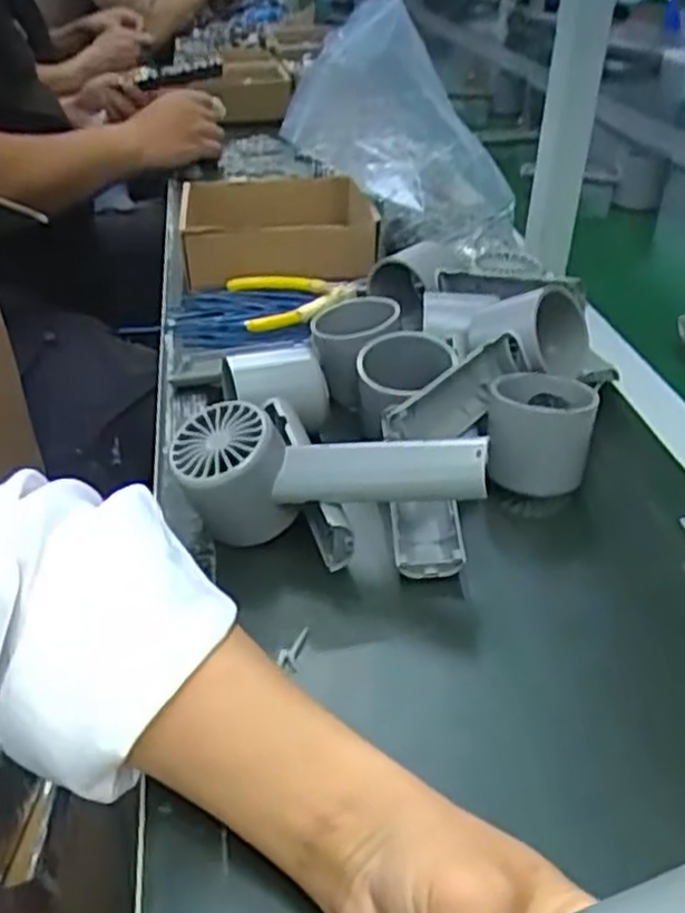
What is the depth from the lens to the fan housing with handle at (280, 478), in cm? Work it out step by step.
Edges: (169, 448), (486, 496)
True span parallel to the image plane ≈ 15.8 cm
Apparent span = √((486 - 169)² + (496 - 448)²) = 321 px
Focal length ≈ 810 px
Depth = focal length · true span / apparent span = 810 · 15.8 / 321 = 39.9 cm
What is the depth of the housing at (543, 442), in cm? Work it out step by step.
Edges: (543, 373), (543, 497)
True span parallel to the image plane ≈ 6.8 cm
Apparent span = 497 - 373 = 124 px
Depth = focal length · true span / apparent span = 810 · 6.8 / 124 = 44.4 cm
